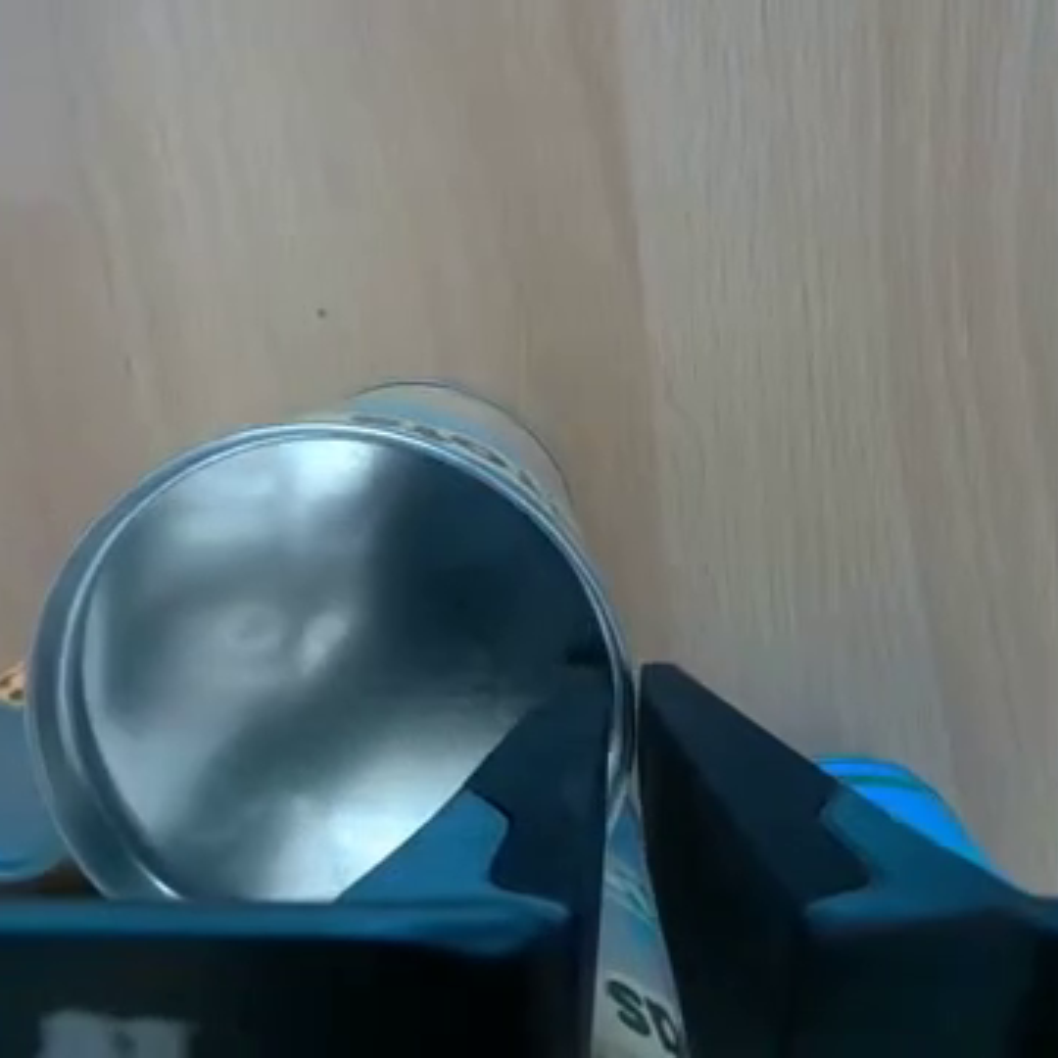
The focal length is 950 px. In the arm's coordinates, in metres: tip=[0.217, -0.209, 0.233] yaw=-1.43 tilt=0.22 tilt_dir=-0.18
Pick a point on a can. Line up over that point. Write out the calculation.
Can: at (310, 706)
Where the gripper would land: (540, 568)
Offset right in the picture ≈ -0.037 m
Offset up in the picture ≈ -0.005 m
Picture right, in the arm's axes = (cos(yaw), sin(yaw)) = (cos(-1.43), sin(-1.43)) = (0.140, -0.990)
Picture up, in the arm's axes = (-sin(yaw), cos(yaw)) = (0.990, 0.140)
Move = offset right × picture right + offset up × picture up = -0.037 × (0.140, -0.990) + (-0.005) × (0.990, 0.140) = (-0.010, 0.036) m
New position = tip + move = (0.217, -0.209) + (-0.010, 0.036) = (0.207, -0.173) m
Length of the move = √((-0.010)² + 0.036²) = 0.037 m
Lined up before the move (within 0.02 m)? 0.037 ≥ 0.02, so no
